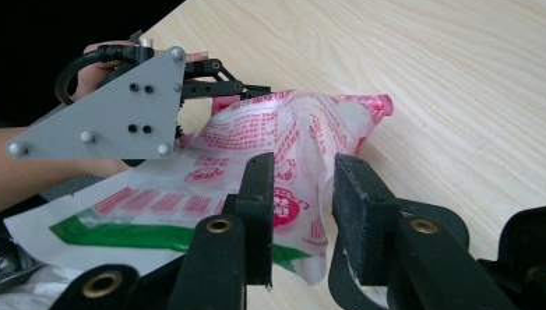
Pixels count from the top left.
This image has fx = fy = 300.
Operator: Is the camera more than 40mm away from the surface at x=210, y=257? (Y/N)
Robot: Y.
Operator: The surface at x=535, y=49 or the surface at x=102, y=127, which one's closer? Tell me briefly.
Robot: Closer: the surface at x=102, y=127
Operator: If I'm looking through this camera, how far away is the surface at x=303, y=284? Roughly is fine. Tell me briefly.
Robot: Close to 264mm.
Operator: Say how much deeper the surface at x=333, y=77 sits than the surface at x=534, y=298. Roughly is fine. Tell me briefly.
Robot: Looks like 278mm.
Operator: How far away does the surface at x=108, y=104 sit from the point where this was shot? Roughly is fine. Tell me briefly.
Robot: Close to 148mm.
